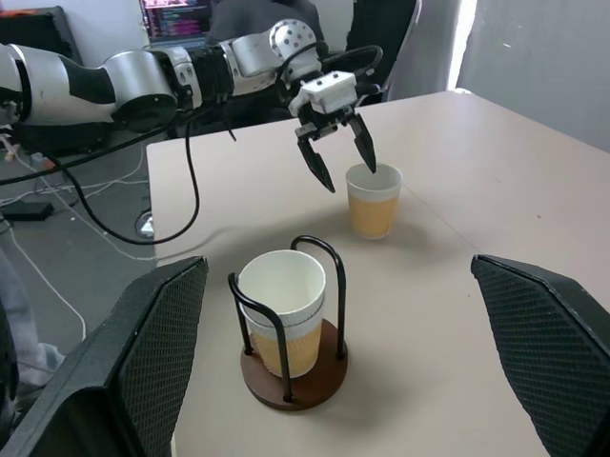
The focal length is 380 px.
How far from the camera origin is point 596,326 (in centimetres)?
6.5

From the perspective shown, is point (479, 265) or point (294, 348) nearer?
point (479, 265)

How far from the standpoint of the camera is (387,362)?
0.352 metres

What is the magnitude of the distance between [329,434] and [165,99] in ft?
1.131

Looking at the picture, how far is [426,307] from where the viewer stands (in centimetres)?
40.0

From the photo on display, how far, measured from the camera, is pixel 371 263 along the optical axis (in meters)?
0.456

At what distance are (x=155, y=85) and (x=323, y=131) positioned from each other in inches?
7.27

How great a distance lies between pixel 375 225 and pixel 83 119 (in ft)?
1.137

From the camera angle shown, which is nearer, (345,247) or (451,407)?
(451,407)

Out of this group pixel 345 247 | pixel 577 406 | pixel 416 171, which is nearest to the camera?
pixel 577 406

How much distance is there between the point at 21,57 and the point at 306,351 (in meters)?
0.337

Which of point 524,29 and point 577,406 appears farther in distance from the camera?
point 524,29

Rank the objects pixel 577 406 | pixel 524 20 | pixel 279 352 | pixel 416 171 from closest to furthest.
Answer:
pixel 577 406
pixel 279 352
pixel 416 171
pixel 524 20

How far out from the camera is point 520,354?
0.269 ft

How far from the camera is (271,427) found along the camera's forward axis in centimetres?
31.1

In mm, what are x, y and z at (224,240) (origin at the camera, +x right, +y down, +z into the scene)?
(-101, 15, 500)

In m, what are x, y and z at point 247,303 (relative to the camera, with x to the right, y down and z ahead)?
(-0.037, 0.052, 0.262)

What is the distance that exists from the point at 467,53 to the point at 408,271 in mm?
883

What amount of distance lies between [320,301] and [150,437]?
0.737 ft

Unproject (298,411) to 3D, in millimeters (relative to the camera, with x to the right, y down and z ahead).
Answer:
(-2, 156, 320)

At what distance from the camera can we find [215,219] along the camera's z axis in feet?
1.758

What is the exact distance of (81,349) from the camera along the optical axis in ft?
0.206

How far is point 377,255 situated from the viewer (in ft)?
1.532
